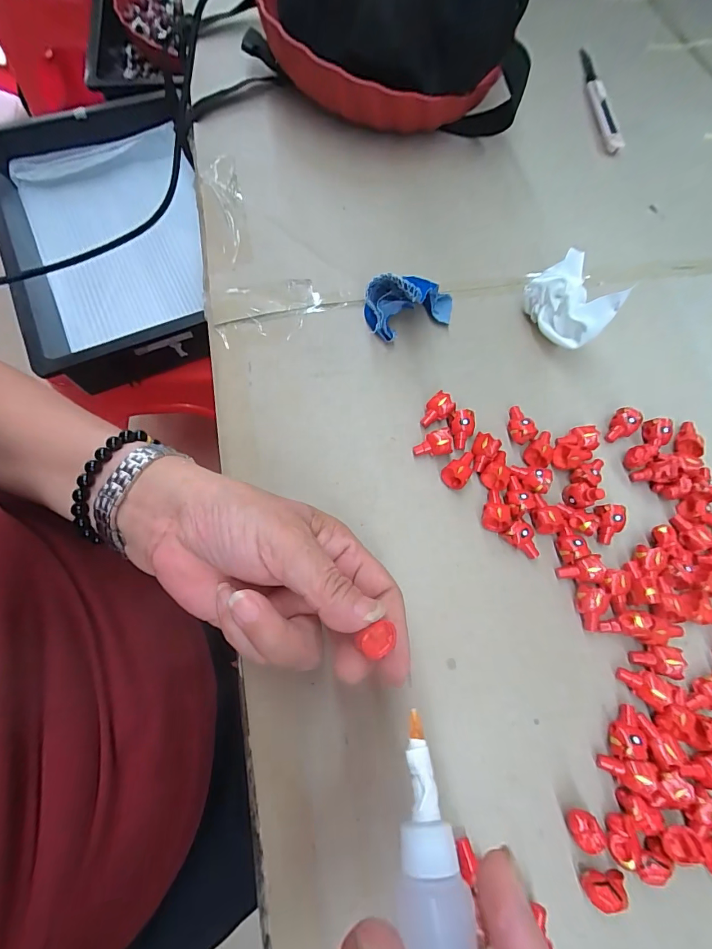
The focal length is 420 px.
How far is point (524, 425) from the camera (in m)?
0.272
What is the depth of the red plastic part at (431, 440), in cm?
27.1
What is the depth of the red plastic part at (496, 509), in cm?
26.1
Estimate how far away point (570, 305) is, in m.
0.275
